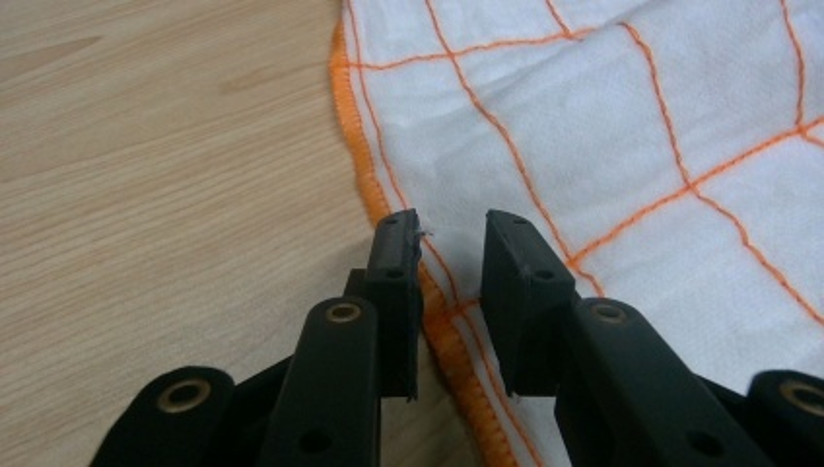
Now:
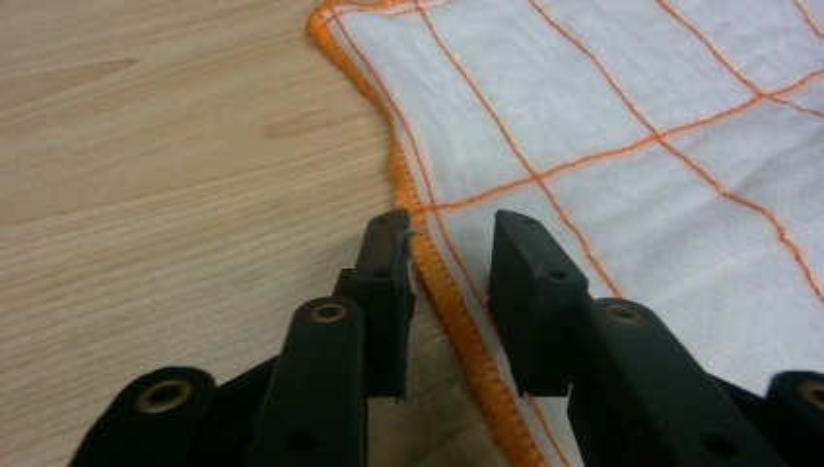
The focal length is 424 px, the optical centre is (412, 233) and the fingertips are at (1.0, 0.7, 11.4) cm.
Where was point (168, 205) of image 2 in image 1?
[138, 156]
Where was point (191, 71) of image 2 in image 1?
[151, 42]
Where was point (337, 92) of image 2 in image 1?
[286, 48]
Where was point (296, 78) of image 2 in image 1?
[248, 40]
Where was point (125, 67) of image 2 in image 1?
[89, 44]
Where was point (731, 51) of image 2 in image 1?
out of view
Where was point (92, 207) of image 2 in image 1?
[69, 163]
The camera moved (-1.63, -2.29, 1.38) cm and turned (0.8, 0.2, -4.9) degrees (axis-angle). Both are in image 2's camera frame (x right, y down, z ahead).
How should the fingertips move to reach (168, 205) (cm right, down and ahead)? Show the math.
Match in image 1: (138, 156)
Lens distortion: small
Without the rotation = (138, 156) rotated by (-0.8, -0.2, 4.9) degrees = (144, 139)
Shift in y = 139 - 205 = -66 px
Pixels from centre = 139 - 233 = -94 px
Depth = (focal length * move down - pixels from centre * move ahead) / shift = (424 * (-2.29) - (-94) * 1.38) / (-66) = (-970.96 - (-129.72)) / (-66) = -841.24 / (-66) = 12.7 cm
Right of the camera = (x - centre x) * depth / focal length = (168 - 412) * 12.7 / 424 = -7.3 cm
Down from the camera = (y - centre y) * depth / focal length = (205 - 233) * 12.7 / 424 = -0.8 cm
From the fingertips = (right, down, depth) - fingertips = (-7.3, -0.8, 12.7) - (1.0, 0.7, 11.4) = (-8.3, -1.5, 1.3) cm
Would the fingertips close on that exact spot? no
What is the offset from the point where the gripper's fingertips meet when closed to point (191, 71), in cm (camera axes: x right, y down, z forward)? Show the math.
Match in image 1: (151, 42)
Lens distortion: small
Without the rotation = (151, 42) rotated by (-0.8, -0.2, 4.9) degrees = (168, 27)
Shift in y = 27 - 71 = -44 px
Pixels from centre = 27 - 233 = -206 px
Depth = (focal length * move down - pixels from centre * move ahead) / shift = (424 * (-2.29) - (-206) * 1.38) / (-44) = (-970.96 - (-284.28)) / (-44) = -686.68 / (-44) = 15.6 cm
Right of the camera: about -8.2 cm
Down from the camera: about -6.1 cm
From the fingertips = (right, down, depth) - fingertips = (-8.2, -6.1, 15.6) - (1.0, 0.7, 11.4) = (-9.2, -6.8, 4.2) cm
Would the fingertips close on that exact spot? no
